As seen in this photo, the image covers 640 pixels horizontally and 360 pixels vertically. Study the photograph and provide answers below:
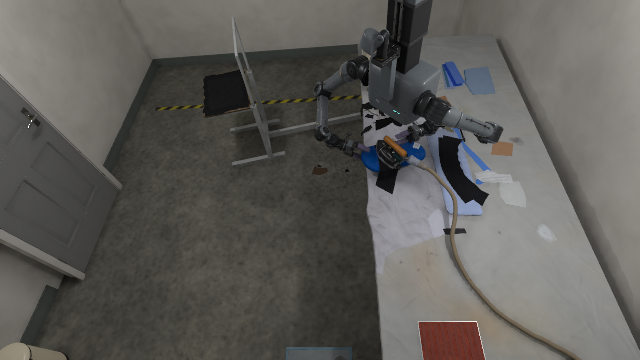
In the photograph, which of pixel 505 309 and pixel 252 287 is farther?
pixel 252 287

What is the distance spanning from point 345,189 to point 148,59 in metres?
2.891

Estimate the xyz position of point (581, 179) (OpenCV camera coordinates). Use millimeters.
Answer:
(1393, -3, 1835)

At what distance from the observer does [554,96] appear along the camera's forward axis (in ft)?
6.706

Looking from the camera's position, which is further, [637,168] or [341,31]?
[341,31]

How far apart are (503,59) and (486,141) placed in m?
1.199

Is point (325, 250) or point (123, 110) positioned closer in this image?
point (325, 250)

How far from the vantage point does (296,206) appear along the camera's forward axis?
290.1cm

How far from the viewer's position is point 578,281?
1.592m

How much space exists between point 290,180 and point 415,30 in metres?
1.884

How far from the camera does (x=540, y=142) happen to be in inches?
81.17

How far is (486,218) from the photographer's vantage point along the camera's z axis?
5.953ft

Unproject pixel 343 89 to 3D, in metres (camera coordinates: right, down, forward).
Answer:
(0.251, -0.967, 3.678)

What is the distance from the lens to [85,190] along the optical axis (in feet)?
9.127

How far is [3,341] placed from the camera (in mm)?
2247

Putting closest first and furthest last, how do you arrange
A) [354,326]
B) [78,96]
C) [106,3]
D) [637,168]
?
[637,168] → [354,326] → [78,96] → [106,3]

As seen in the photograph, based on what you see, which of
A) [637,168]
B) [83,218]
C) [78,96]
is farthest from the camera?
[78,96]

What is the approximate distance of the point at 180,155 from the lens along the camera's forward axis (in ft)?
11.006

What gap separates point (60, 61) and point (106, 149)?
0.831m

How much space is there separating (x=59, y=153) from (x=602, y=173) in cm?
342.6

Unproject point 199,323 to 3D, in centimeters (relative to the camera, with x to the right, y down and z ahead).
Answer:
(-84.9, 101.1, 242.6)

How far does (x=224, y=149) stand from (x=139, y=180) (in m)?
0.828

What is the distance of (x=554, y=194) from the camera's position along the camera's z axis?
1.857 metres
